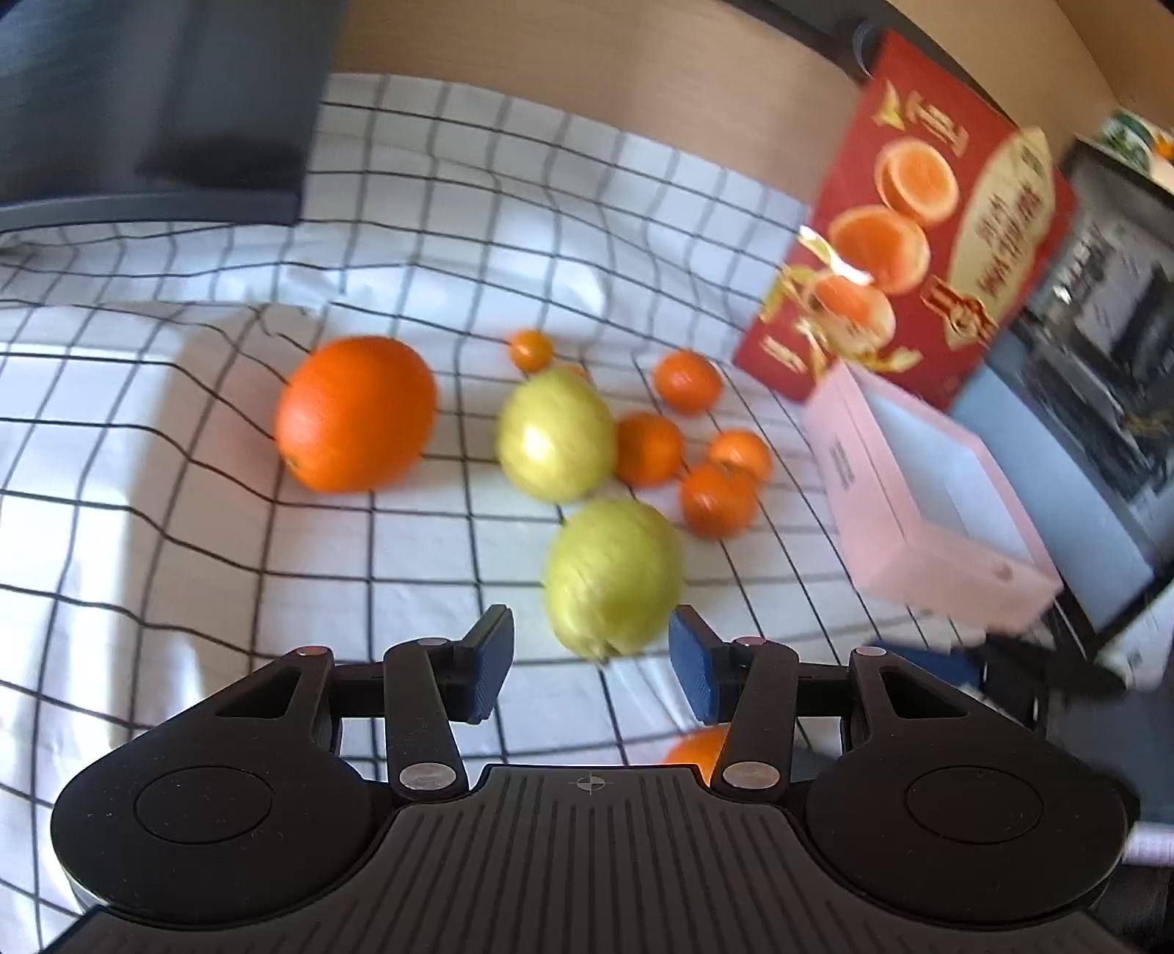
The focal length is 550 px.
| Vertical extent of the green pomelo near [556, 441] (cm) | 5.9 |
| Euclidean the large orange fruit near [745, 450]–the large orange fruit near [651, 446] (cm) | 6.3 |
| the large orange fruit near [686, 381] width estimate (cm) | 4.8 |
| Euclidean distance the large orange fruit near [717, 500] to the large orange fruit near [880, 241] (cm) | 28.5 |
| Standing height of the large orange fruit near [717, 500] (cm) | 3.6 |
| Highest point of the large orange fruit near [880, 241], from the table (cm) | 19.2 |
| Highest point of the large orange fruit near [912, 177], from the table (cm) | 26.6 |
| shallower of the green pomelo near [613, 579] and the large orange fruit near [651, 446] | green pomelo |
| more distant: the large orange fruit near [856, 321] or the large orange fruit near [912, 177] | large orange fruit near [856, 321] |
